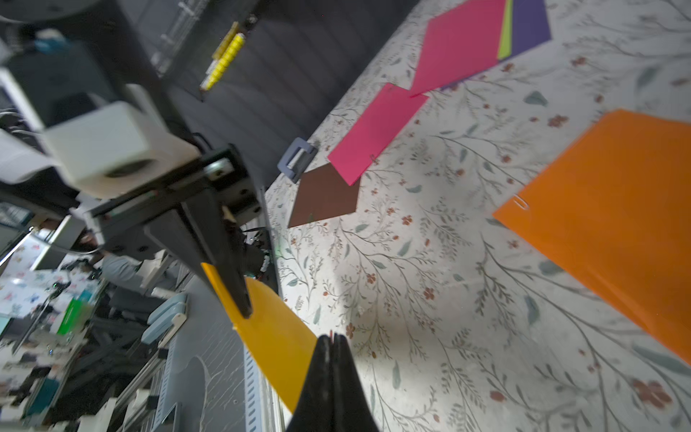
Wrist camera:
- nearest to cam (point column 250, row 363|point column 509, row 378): Point column 509, row 378.
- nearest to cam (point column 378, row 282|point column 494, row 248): Point column 494, row 248.
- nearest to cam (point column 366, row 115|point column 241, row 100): Point column 366, row 115.
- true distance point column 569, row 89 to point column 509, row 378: 30.2 cm.
